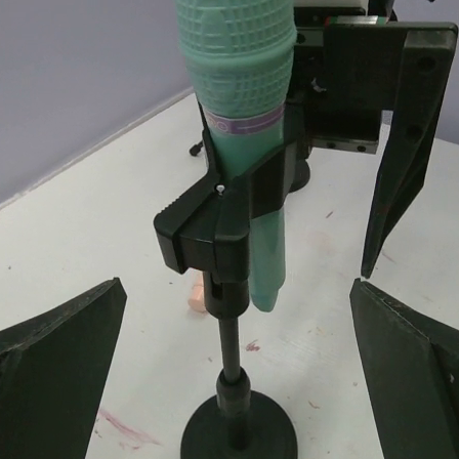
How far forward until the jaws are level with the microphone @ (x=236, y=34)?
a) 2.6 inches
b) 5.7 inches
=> a)
